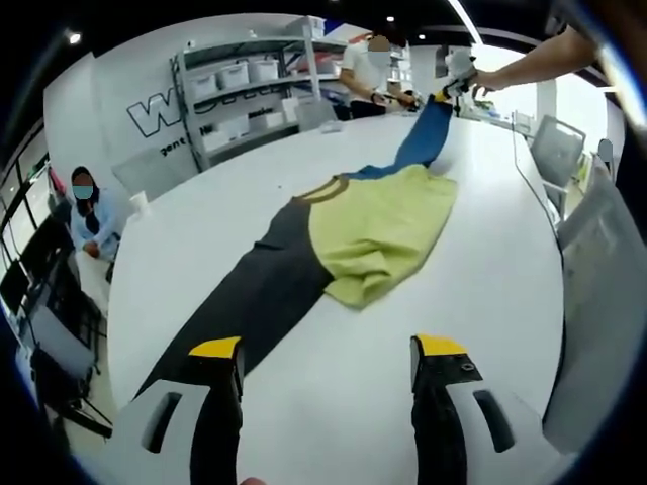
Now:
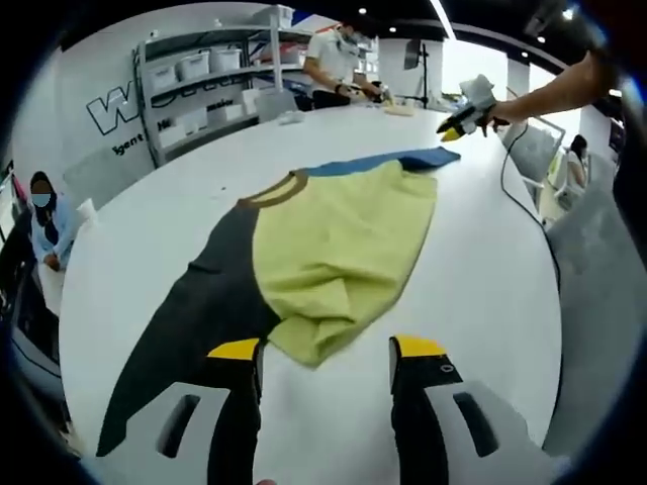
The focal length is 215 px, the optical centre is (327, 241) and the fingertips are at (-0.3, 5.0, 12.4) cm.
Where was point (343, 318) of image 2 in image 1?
[382, 272]
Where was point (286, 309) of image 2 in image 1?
[339, 270]
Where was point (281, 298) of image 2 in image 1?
[335, 262]
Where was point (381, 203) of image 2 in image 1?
[409, 199]
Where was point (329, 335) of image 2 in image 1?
[372, 283]
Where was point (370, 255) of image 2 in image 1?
[401, 235]
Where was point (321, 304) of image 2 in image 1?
[366, 263]
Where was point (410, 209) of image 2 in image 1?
[433, 204]
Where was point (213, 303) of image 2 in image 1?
[280, 269]
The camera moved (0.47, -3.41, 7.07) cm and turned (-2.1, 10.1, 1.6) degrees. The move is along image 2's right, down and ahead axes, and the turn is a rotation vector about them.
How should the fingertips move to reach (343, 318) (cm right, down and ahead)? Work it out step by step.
Same point in image 1: (382, 272)
Lens distortion: small
Without the rotation = (382, 272) rotated by (2.1, -10.1, -1.6) degrees = (344, 262)
Shift in y = 262 - 318 = -56 px
Pixels from centre = 262 - 241 = 21 px
Depth = (focal length * move down - pixels from centre * move ahead) / shift = (215 * (-3.41) - 21 * 7.07) / (-56) = (-733.15 - 148.47) / (-56) = -881.62 / (-56) = 15.7 cm
Right of the camera: about 1.2 cm
Down from the camera: about 5.9 cm
Offset = (right, down, depth) - fingertips = (1.2, 5.9, 15.7) - (-0.3, 5.0, 12.4) = (1.5, 0.9, 3.3) cm
Would the fingertips close on that exact spot? no
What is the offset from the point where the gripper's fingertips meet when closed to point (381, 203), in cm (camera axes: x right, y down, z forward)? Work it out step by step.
Same point in image 1: (409, 199)
Lens distortion: too large to triangulate
Estimated depth: about 30.0 cm
Right of the camera: about 7.8 cm
Down from the camera: about -5.5 cm
Offset = (right, down, depth) - fingertips = (7.8, -5.5, 30.0) - (-0.3, 5.0, 12.4) = (8.1, -10.5, 17.6) cm
Would the fingertips close on that exact spot? no
